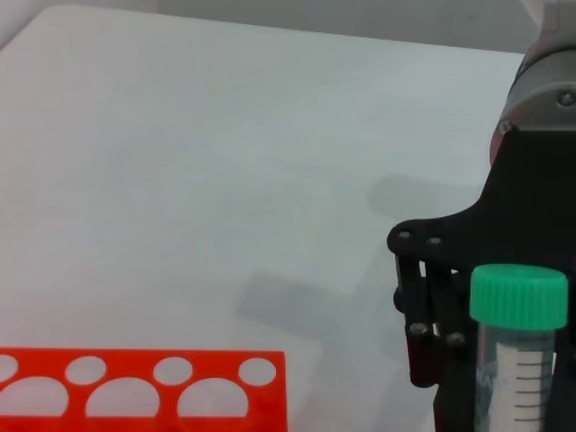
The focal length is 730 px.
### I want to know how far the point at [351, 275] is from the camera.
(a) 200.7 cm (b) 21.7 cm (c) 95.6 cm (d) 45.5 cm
d

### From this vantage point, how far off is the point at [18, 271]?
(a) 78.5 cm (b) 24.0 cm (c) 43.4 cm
c

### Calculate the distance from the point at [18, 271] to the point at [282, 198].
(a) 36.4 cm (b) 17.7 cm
b

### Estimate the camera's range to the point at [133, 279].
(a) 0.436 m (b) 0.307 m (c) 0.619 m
a

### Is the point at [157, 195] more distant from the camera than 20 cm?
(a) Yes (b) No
a

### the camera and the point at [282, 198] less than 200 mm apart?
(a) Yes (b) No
b

